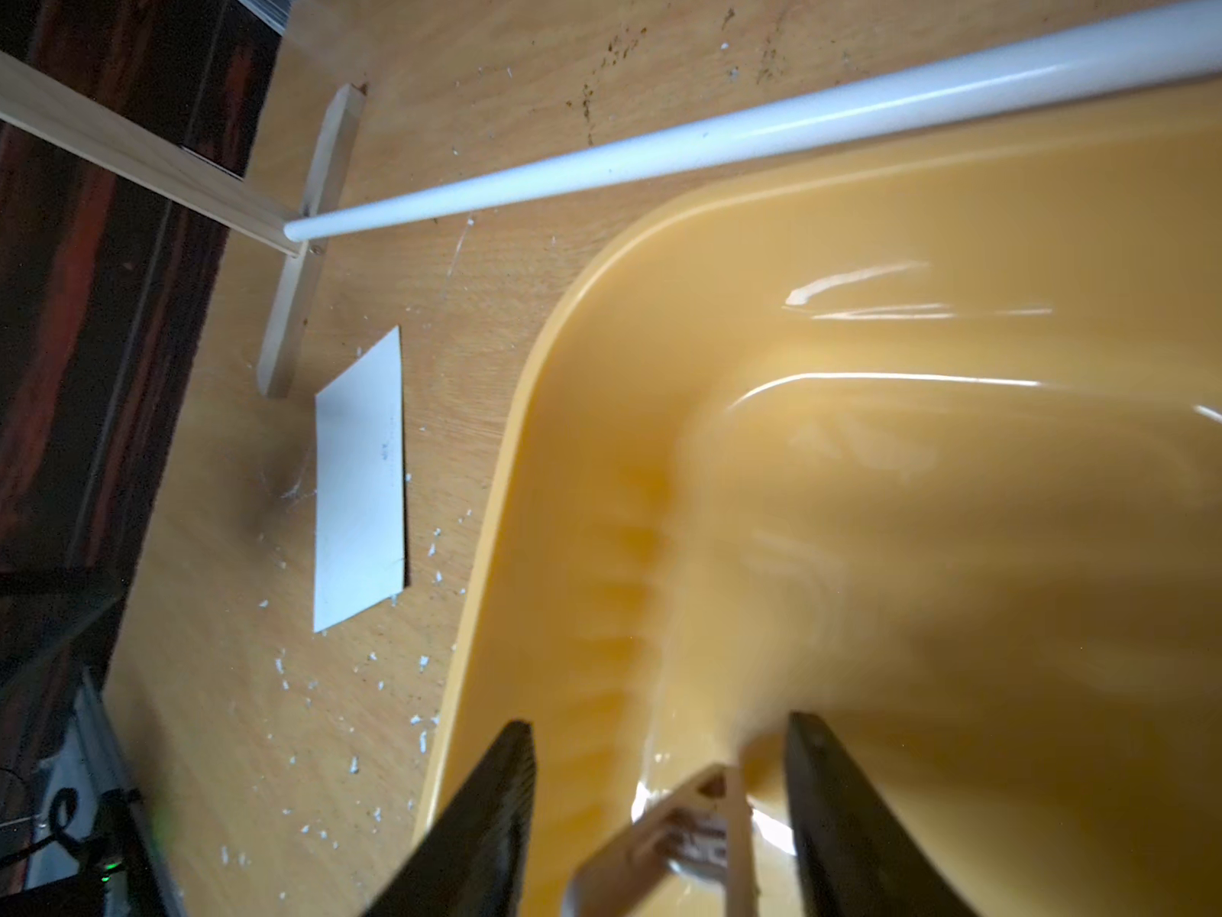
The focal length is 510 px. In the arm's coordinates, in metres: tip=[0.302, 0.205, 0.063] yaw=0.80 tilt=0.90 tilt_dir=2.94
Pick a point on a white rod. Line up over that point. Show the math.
White rod: pixel (1208, 36)
Spot straight below the gripper: (759, 705)
Gap right in the image ≈ 0.105 m
Gap up in the image ≈ 0.126 m
Image right, in the arm's axes = (cos(yaw), sin(yaw)) = (cos(0.80), sin(0.80)) = (0.697, 0.717)
Image up, in the arm's axes = (-sin(yaw), cos(yaw)) = (-0.717, 0.697)
Move = gap right × image right + gap up × image up = 0.105 × (0.697, 0.717) + 0.126 × (-0.717, 0.697) = (-0.017, 0.163) m
Goal = tip + move = (0.302, 0.205) + (-0.017, 0.163) = (0.285, 0.368) m
Distance to move = √((-0.017)² + 0.163²) = 0.164 m
Already lined up (within 0.02 m)? 0.164 ≥ 0.02, so no
